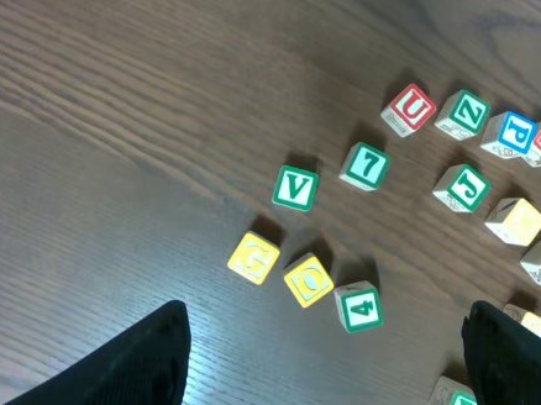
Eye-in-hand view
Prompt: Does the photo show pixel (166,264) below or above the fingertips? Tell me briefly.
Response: Pixel (166,264) appears above the fingertips in the photo.

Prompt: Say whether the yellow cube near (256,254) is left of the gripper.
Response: Yes.

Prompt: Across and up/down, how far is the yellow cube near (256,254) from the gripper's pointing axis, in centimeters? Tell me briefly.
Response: You'd move 5.1 centimetres left and 11.1 centimetres down.

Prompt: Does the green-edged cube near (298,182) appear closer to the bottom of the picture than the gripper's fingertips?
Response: No.

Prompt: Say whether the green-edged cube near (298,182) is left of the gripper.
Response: Yes.

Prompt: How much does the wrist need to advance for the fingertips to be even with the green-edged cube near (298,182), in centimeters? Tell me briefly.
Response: Around 21.1 centimetres forward.

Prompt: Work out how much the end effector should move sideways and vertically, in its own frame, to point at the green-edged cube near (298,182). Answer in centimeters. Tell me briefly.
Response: Go 2.0 centimetres left and 6.5 centimetres down.

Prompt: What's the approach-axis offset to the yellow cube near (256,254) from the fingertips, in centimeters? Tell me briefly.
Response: Around 17.9 centimetres forward.

